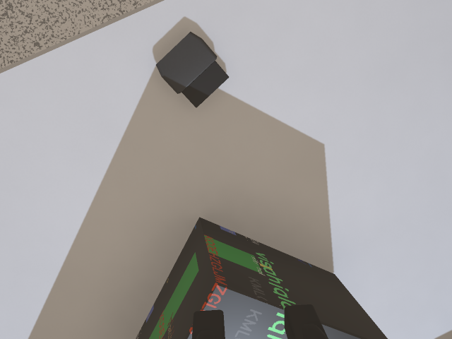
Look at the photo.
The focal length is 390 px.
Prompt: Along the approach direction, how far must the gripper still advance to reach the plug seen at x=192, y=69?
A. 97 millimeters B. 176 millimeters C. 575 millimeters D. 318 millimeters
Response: A.

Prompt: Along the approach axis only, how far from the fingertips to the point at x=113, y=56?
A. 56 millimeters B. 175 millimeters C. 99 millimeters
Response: C.

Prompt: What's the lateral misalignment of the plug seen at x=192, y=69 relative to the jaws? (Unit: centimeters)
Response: left 2.0 centimeters

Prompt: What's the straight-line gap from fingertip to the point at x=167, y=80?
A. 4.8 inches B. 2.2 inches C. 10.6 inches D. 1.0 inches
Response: A.

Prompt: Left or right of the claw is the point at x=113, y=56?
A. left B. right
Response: A.

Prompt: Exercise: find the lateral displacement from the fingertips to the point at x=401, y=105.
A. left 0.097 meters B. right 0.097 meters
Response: B.

